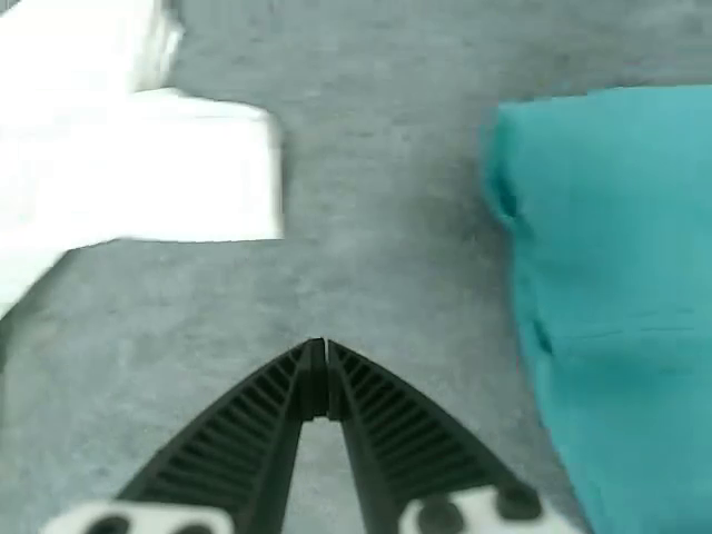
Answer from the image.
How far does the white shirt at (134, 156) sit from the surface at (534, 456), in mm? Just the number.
237

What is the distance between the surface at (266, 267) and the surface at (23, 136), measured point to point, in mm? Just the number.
143

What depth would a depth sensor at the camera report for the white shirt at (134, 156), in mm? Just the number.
253

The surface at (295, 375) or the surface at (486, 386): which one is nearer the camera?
surface at (295, 375)

